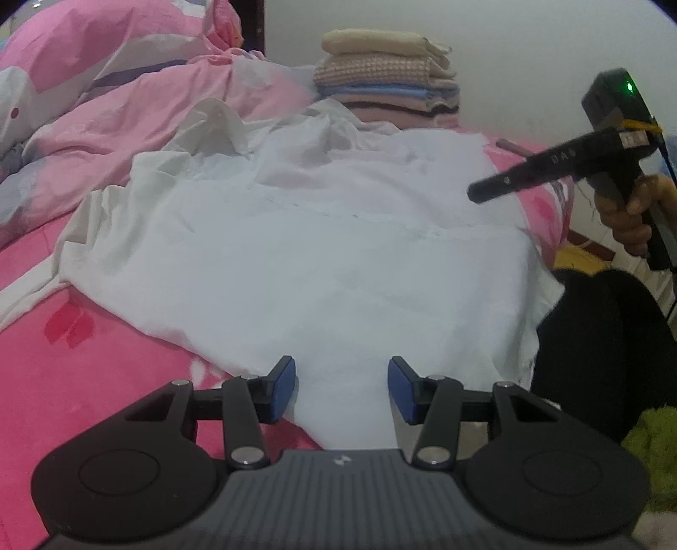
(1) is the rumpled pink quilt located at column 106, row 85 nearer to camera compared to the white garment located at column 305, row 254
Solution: no
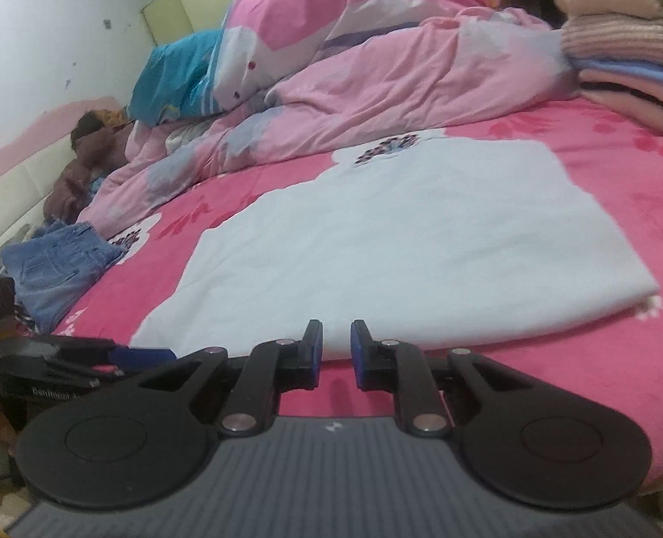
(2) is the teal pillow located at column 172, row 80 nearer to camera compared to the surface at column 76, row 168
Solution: yes
